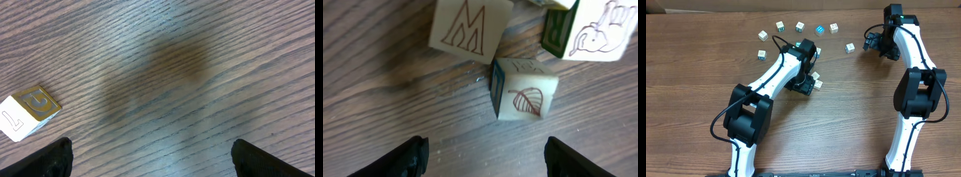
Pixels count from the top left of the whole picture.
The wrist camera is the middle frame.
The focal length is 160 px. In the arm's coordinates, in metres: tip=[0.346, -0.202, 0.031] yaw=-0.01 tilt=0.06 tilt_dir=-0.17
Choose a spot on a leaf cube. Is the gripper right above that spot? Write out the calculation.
Leaf cube: at (524, 90)
Where the gripper would land: (477, 111)
Error right in the image ≈ 0.025 m
Error up in the image ≈ 0.034 m
Image right, in the arm's axes = (cos(yaw), sin(yaw)) = (cos(-0.01), sin(-0.01)) = (1.000, -0.010)
Image up, in the arm's axes = (-sin(yaw), cos(yaw)) = (0.010, 1.000)
Move = error right × image right + error up × image up = 0.025 × (1.000, -0.010) + 0.034 × (0.010, 1.000) = (0.025, 0.034) m
Goal = tip + move = (0.346, -0.202) + (0.025, 0.034) = (0.371, -0.168) m
Distance to move = √(0.025² + 0.034²) = 0.042 m
Lined up (within 0.02 m)? 0.042 ≥ 0.02, so no
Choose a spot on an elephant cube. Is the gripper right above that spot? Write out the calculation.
Elephant cube: at (589, 27)
Where the gripper would land: (477, 111)
Error right in the image ≈ 0.050 m
Error up in the image ≈ 0.067 m
Image right, in the arm's axes = (cos(yaw), sin(yaw)) = (cos(-0.01), sin(-0.01)) = (1.000, -0.010)
Image up, in the arm's axes = (-sin(yaw), cos(yaw)) = (0.010, 1.000)
Move = error right × image right + error up × image up = 0.050 × (1.000, -0.010) + 0.067 × (0.010, 1.000) = (0.051, 0.067) m
Goal = tip + move = (0.346, -0.202) + (0.051, 0.067) = (0.397, -0.135) m
Distance to move = √(0.051² + 0.067²) = 0.084 m
Lined up (within 0.02 m)? 0.084 ≥ 0.02, so no
